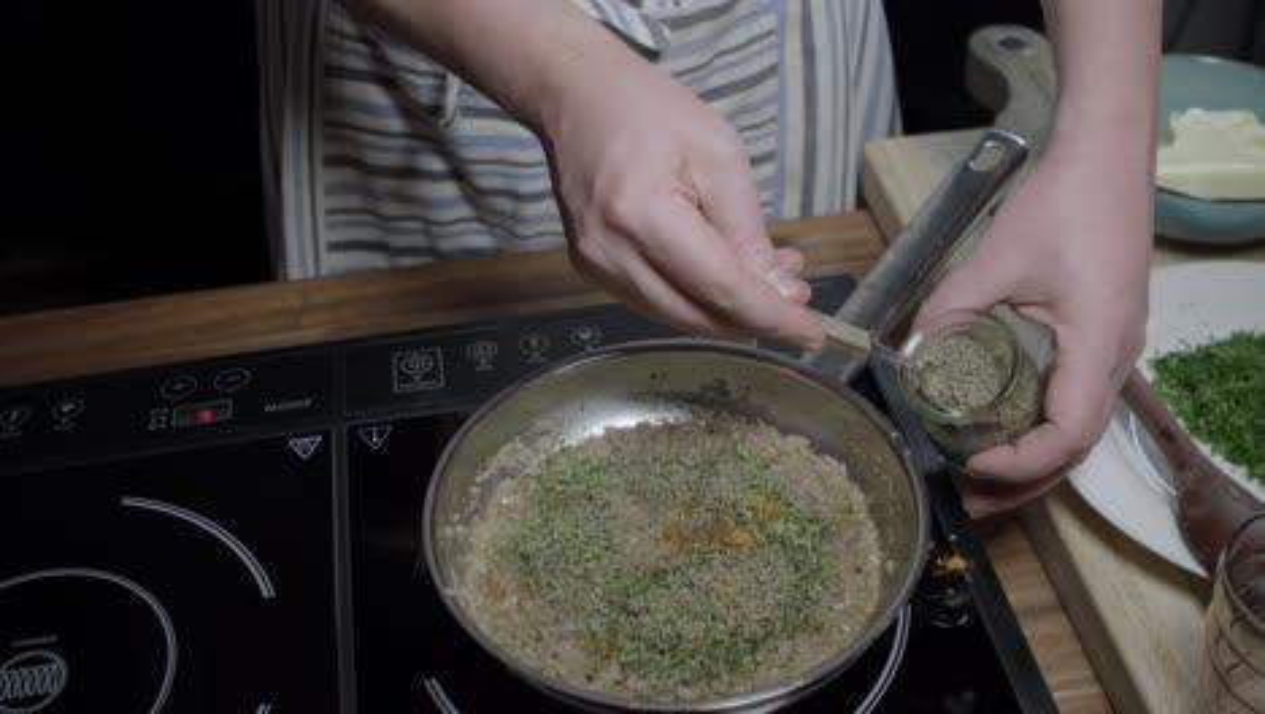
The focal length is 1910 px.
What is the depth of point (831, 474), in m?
0.876
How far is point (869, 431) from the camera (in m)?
0.847
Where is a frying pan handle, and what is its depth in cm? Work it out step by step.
Pixel: (925, 244)
Edge pixels: (825, 371), (1014, 136)
Span in pixels = √((1014 - 825)² + (371 - 136)²) = 302 px
Physical span ≈ 14.5 cm
Distance from the camera = focal length · physical span / span in pixels = 1910 · 14.5 / 302 = 91.7 cm
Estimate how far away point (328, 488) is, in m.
0.888
